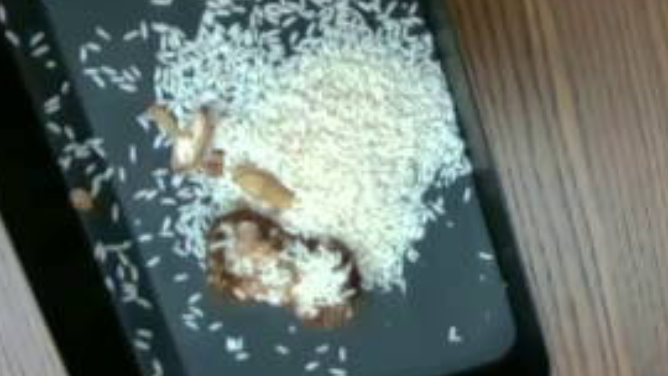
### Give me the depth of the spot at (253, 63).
34.0 cm

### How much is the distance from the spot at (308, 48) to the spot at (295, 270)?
9.2 cm

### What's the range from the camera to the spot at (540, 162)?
34.0 cm

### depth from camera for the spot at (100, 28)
34.5 cm

